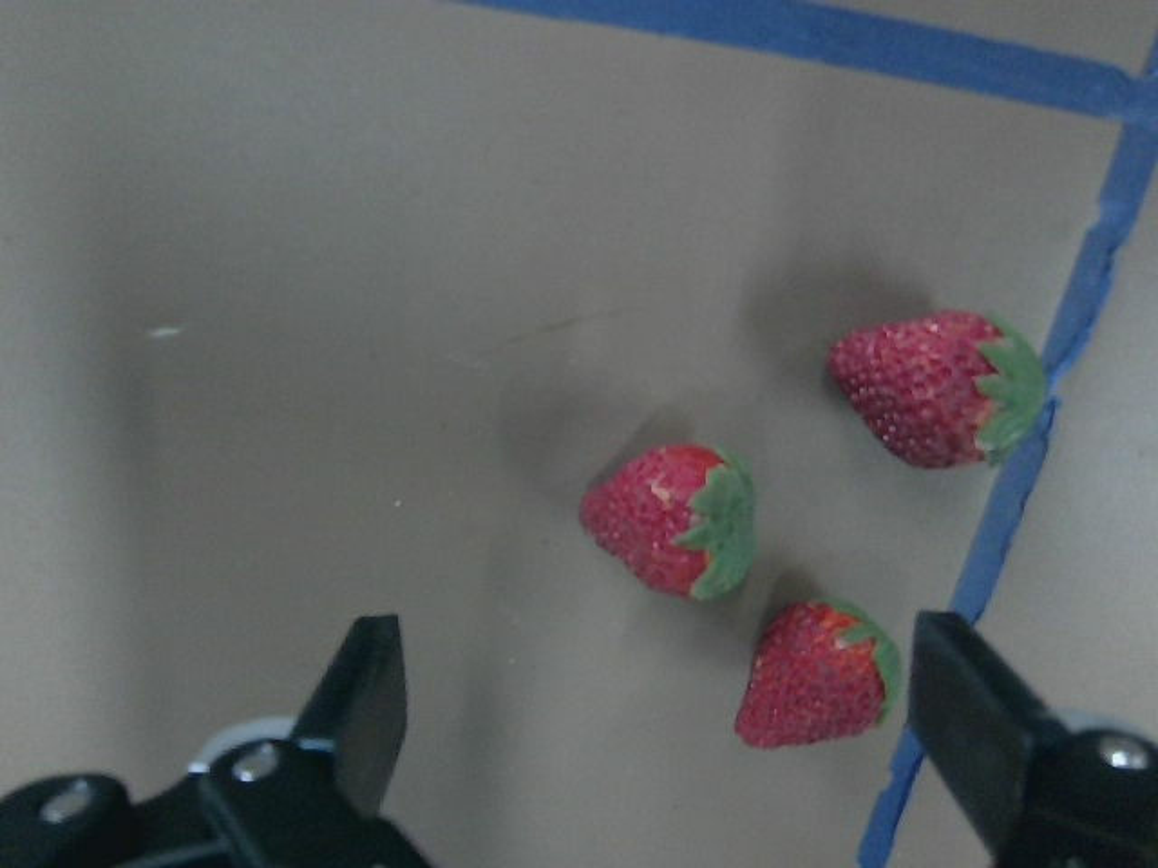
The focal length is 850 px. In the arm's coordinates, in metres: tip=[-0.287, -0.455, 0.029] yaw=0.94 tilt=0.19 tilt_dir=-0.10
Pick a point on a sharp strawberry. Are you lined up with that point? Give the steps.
Sharp strawberry: pixel (825, 668)
Going straight down, the gripper lands at: (644, 599)
Offset right in the image ≈ 0.039 m
Offset up in the image ≈ -0.019 m
Image right, in the arm's axes = (cos(yaw), sin(yaw)) = (cos(0.94), sin(0.94)) = (0.590, 0.808)
Image up, in the arm's axes = (-sin(yaw), cos(yaw)) = (-0.808, 0.590)
Move = offset right · image right + offset up · image up = 0.039 · (0.590, 0.808) + (-0.019) · (-0.808, 0.590) = (0.038, 0.020) m
Target = tip + move = (-0.287, -0.455) + (0.038, 0.020) = (-0.249, -0.435) m
Length of the move = √(0.038² + 0.020²) = 0.043 m
Lined up (within 0.02 m)? 0.043 ≥ 0.02, so no
